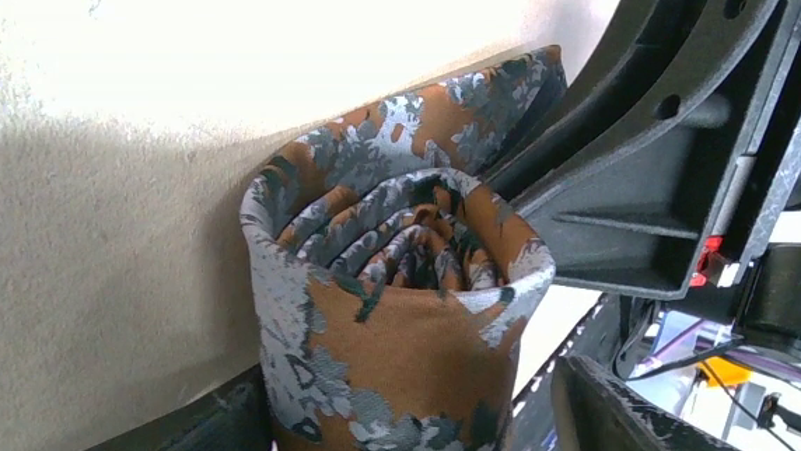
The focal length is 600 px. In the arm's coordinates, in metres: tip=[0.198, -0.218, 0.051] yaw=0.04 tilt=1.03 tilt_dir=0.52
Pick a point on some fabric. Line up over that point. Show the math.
Fabric: at (404, 269)
Spot straight below the gripper: (428, 370)
Error right in the picture: about 0.003 m
Error up in the picture: about 0.023 m
Picture right, in the arm's axes = (cos(yaw), sin(yaw)) = (cos(0.04), sin(0.04)) = (0.999, 0.040)
Picture up, in the arm's axes = (-sin(yaw), cos(yaw)) = (-0.040, 0.999)
Move = error right * picture right + error up * picture up = 0.003 * (0.999, 0.040) + 0.023 * (-0.040, 0.999) = (0.002, 0.023) m
New position = tip + move = (0.198, -0.218) + (0.002, 0.023) = (0.200, -0.195) m
Length of the move = sqrt(0.002^2 + 0.023^2) = 0.023 m
Lined up before moving (within 0.02 m)? 0.023 >= 0.02, so no
